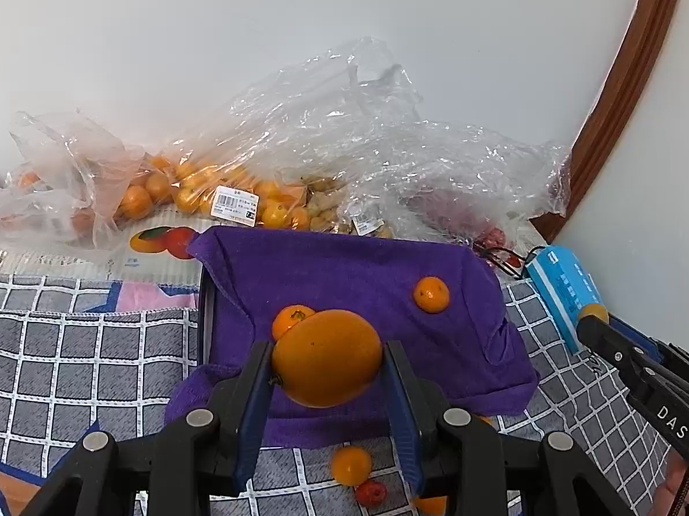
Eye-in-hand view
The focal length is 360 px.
If two balls were rolled at equal speed straight from the camera, one to the large orange at 327,358 and one to the small red fruit at 369,493, which object would be hit later, the large orange at 327,358 or the small red fruit at 369,493?
Answer:
The small red fruit.
For someone standing in front of the camera and facing it, is the purple towel at 465,348 to their right or left?
Answer:
Left.
If I flick the purple towel at 465,348 sideways toward whichever left-or-right border of the image is farthest, does it go left or right?
Answer:
Left.
